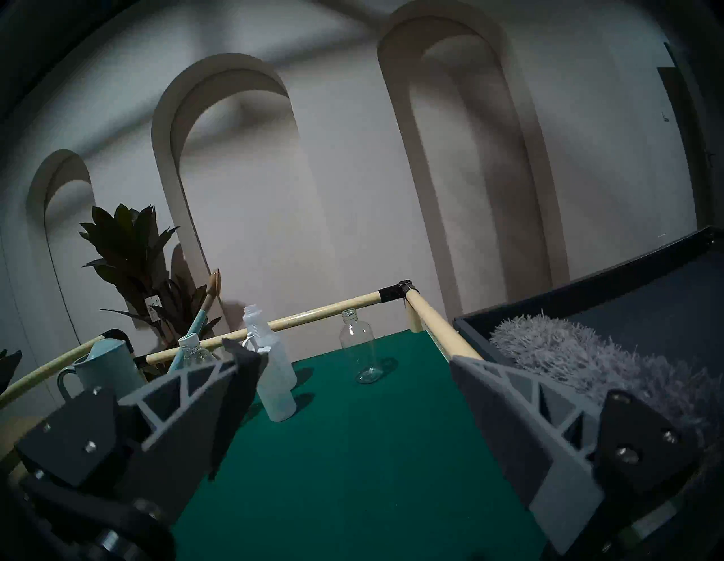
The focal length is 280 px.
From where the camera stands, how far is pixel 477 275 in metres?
1.696

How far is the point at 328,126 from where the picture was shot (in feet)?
4.418

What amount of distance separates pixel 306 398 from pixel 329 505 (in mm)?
243

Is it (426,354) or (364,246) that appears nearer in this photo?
(426,354)

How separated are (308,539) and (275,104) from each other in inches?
72.52

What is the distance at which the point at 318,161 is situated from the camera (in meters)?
1.373

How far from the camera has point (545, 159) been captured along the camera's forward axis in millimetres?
1427

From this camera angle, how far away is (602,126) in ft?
4.478

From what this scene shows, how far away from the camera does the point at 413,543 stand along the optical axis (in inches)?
8.22

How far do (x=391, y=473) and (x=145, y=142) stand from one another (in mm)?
1869

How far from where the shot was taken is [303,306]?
5.549ft

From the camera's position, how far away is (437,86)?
1.509m

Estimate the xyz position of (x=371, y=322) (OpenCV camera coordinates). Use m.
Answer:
(0.076, 0.237, 1.521)

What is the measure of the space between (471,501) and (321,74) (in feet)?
5.535

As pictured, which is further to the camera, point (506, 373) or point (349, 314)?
point (349, 314)

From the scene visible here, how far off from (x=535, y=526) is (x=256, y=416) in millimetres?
465

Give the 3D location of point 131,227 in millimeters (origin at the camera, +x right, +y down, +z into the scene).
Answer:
(-1070, -249, 1165)

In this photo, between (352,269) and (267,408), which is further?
(352,269)

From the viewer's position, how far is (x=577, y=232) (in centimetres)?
146.8

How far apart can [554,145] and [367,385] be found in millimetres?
1706

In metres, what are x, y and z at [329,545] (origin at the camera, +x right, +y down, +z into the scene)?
(-0.027, 0.258, 0.227)

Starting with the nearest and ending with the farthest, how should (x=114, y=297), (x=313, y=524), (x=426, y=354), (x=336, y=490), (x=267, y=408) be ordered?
(x=313, y=524) → (x=336, y=490) → (x=267, y=408) → (x=426, y=354) → (x=114, y=297)

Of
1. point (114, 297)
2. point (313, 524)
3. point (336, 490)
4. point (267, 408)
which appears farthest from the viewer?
point (114, 297)
